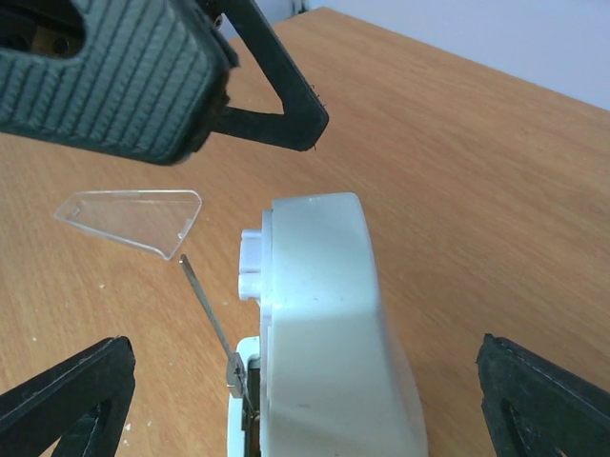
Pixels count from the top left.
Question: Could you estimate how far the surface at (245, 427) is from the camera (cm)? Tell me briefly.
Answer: The surface at (245, 427) sits 18.7cm from the camera.

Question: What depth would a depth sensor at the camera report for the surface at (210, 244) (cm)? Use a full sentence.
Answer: The distance from the camera to the surface at (210, 244) is 35.1cm.

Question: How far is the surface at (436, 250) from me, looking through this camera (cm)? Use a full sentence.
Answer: Looking through the camera, the surface at (436, 250) is about 33.1cm away.

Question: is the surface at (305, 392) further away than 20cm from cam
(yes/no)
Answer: No.

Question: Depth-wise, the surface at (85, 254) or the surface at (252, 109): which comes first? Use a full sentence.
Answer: Of the surface at (85, 254) and the surface at (252, 109), the camera is closer to the surface at (85, 254).

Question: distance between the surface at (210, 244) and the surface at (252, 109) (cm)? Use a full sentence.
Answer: The real-world distance between the surface at (210, 244) and the surface at (252, 109) is approximately 23.2cm.

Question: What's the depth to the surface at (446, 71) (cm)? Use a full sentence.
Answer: As far as I can tell, the surface at (446, 71) is 53.8cm from the camera.

